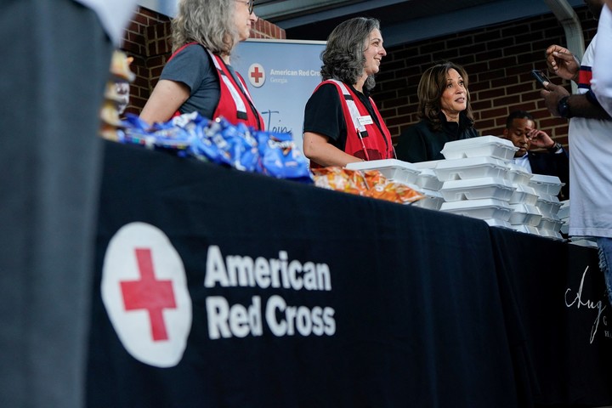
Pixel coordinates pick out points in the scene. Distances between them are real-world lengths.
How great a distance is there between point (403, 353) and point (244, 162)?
0.67 meters

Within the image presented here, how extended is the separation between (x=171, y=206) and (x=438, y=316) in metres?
1.07

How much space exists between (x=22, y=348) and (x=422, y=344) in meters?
1.53

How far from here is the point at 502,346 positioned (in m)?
2.62

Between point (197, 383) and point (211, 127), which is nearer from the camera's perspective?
point (197, 383)

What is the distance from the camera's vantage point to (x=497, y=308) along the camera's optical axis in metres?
2.64

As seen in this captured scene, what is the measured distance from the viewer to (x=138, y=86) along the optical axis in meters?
5.72

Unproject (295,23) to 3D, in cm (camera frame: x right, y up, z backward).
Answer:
(-9, 145, -682)

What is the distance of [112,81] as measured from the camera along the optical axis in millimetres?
1320

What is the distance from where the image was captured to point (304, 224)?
6.03ft

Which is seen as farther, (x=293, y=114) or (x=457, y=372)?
(x=293, y=114)

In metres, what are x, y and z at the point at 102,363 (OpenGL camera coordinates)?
(-0.31, -0.24, -1.29)

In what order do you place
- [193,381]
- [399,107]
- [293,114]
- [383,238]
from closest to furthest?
1. [193,381]
2. [383,238]
3. [293,114]
4. [399,107]

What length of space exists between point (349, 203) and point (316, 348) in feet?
1.26

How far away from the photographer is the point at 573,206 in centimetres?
326

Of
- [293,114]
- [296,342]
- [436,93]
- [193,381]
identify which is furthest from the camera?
[293,114]

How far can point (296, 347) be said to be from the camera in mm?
1751

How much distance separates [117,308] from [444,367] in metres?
1.23

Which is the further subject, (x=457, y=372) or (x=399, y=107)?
(x=399, y=107)

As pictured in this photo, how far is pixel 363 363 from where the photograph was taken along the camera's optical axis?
1961 millimetres

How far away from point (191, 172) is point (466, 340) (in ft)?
3.98

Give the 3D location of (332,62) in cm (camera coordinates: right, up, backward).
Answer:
(12, 62, -370)

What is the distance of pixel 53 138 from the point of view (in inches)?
31.9
